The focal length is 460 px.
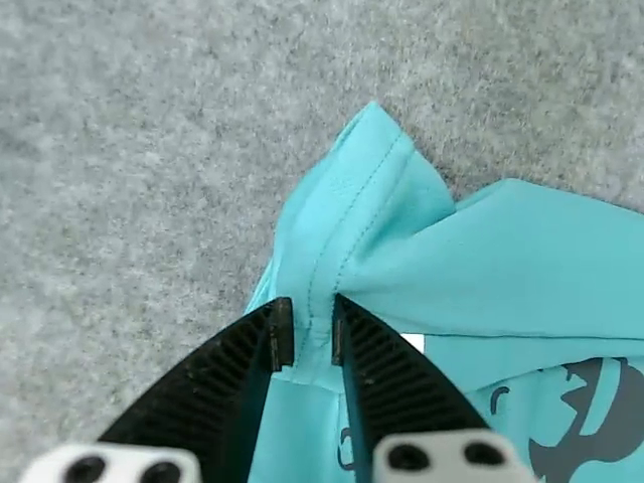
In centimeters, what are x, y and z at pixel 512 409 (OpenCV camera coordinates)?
(6.4, 5.5, 14.7)

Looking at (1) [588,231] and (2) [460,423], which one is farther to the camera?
(1) [588,231]

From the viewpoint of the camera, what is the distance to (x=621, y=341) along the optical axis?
0.145 m

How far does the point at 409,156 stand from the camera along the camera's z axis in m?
0.134

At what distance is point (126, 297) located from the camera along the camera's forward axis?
142mm

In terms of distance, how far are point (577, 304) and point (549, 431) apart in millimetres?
44

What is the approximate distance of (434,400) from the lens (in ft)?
0.291

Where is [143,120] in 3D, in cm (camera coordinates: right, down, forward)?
(-5.1, -3.5, 14.0)

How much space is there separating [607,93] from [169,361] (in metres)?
0.172

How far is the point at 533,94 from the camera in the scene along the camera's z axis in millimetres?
155

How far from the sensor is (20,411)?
140 mm

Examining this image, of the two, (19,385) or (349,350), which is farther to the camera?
(19,385)

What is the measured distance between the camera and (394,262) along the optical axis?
0.134m

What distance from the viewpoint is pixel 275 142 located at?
5.71 inches

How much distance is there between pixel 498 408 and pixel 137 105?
0.479 feet

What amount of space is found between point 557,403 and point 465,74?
11.2 cm

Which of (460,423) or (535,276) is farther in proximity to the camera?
(535,276)

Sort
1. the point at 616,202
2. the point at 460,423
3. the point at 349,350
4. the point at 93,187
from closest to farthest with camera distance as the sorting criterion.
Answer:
the point at 460,423 → the point at 349,350 → the point at 93,187 → the point at 616,202

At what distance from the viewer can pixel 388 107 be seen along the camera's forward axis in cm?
14.9

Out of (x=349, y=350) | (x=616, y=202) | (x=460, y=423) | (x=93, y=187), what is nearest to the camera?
(x=460, y=423)

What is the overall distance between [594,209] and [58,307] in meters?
0.168

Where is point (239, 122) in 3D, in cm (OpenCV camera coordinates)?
(-2.2, -3.6, 14.3)
